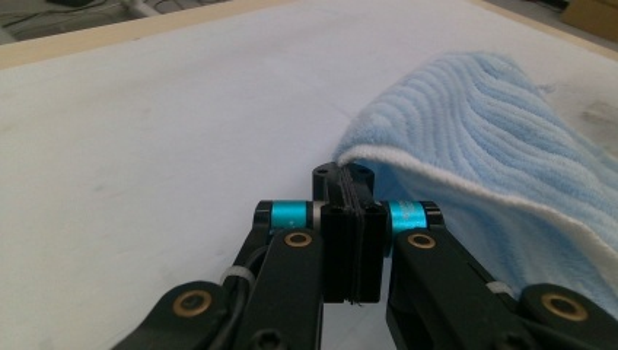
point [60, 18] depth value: 153.0 cm
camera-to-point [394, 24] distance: 33.7 cm
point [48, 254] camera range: 13.2 cm
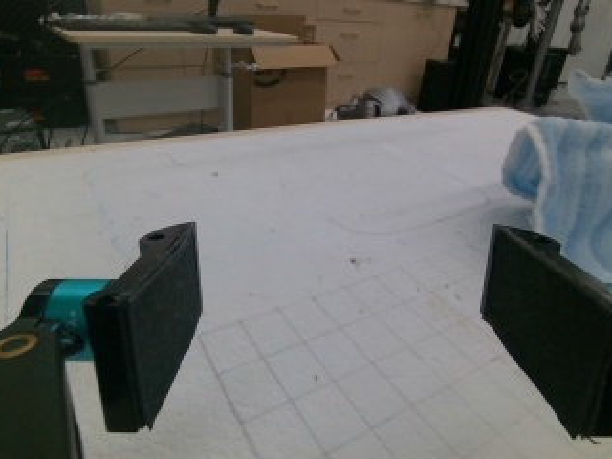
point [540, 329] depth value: 8.1 cm
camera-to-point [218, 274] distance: 22.4 cm
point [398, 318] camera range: 20.3 cm
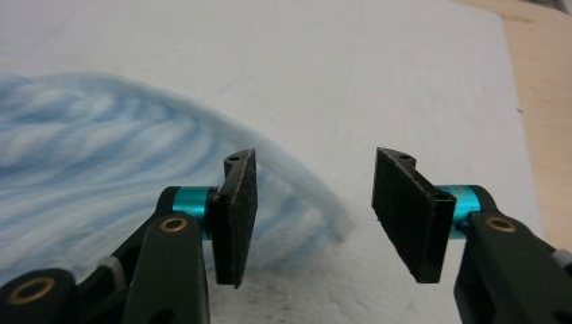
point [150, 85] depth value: 18.5 cm
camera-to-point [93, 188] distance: 14.7 cm
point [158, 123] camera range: 17.1 cm
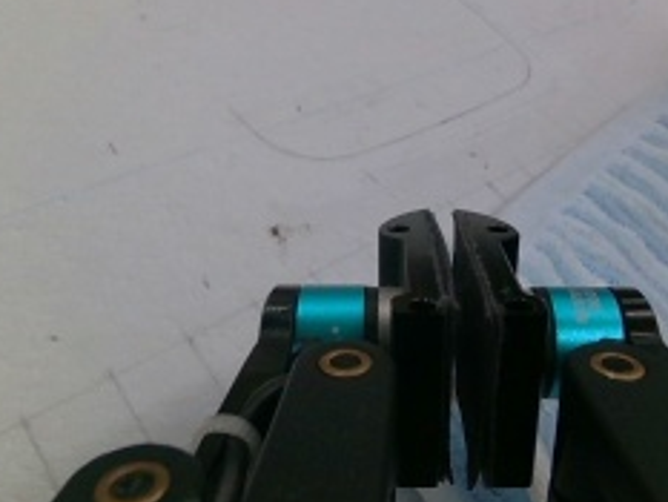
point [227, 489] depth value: 6.0 cm
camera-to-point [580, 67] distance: 28.5 cm
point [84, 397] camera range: 14.8 cm
